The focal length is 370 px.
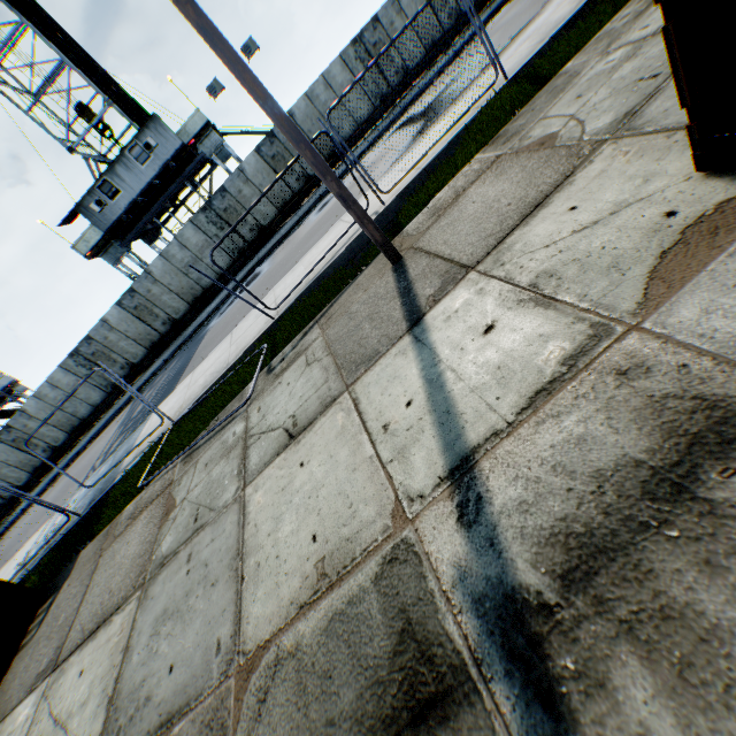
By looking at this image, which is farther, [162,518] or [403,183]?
[403,183]

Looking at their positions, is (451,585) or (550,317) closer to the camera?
(451,585)

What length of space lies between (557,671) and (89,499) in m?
12.8

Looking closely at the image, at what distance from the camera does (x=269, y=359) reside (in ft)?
24.6

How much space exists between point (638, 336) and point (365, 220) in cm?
414

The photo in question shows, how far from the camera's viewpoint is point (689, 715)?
1367mm

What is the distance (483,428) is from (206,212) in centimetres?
2082

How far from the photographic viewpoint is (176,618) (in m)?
3.99

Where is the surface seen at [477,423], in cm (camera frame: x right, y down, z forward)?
(86, 43, 287)

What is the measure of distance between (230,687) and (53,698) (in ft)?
12.7

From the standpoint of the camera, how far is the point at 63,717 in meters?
4.29

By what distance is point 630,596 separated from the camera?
1.67 meters

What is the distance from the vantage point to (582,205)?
366 centimetres

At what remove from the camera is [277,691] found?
2596 mm

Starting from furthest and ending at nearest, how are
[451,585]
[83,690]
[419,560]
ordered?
[83,690] → [419,560] → [451,585]

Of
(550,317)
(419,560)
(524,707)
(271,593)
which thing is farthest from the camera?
(271,593)

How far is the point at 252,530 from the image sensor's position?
4.04m

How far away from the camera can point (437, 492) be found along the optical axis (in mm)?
2721

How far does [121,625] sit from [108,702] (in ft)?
3.19

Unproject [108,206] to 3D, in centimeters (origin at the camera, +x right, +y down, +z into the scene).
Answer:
(-1477, -920, 2095)

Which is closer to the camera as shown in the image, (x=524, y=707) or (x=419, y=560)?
(x=524, y=707)

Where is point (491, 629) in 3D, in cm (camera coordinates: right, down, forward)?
(66, 139, 196)

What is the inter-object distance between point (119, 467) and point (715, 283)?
12.9m
